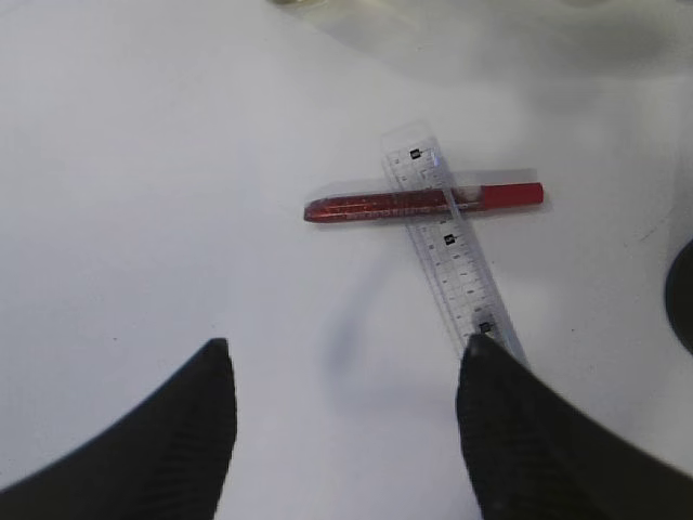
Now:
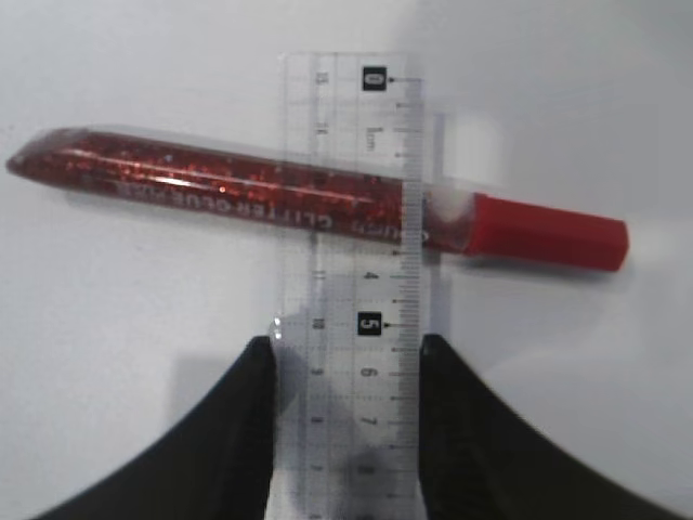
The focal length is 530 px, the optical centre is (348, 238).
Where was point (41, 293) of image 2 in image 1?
[318, 268]
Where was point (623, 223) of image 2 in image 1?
[539, 183]
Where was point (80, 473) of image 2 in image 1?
[350, 337]
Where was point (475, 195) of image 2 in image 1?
[481, 186]
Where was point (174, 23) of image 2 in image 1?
[346, 150]
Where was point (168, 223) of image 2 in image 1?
[361, 228]
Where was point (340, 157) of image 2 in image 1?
[427, 185]
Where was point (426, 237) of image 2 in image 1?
[466, 207]
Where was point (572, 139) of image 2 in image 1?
[512, 157]
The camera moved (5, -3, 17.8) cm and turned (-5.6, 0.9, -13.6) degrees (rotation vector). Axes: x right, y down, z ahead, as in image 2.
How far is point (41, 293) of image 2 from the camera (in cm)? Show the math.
Match in image 1: (318, 268)
Lens distortion: small
With the camera's turn undone = (318, 268) rotated by (5.6, -0.9, 13.6) degrees = (310, 208)
Parallax in x = 310 - 41 = 269 px
Pixels from centre = 310 - 348 = -38 px
Depth = (focal length · move right - pixels from centre · move ahead) / parallax = (530 · 5 - (-38) · 17.8) / 269 = (2650 - (-676.4)) / 269 = 3326.4 / 269 = 12.4 cm
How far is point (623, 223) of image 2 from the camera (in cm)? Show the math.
Match in image 1: (539, 183)
Lens distortion: small
With the camera's turn undone = (539, 183) rotated by (5.6, -0.9, 13.6) degrees = (545, 177)
Parallax in x = 545 - 623 = -78 px
Pixels from centre = 545 - 348 = 197 px
Depth = (focal length · move right - pixels from centre · move ahead) / parallax = (530 · 5 - 197 · 17.8) / (-78) = (2650 - 3506.6) / (-78) = -856.6 / (-78) = 11.0 cm
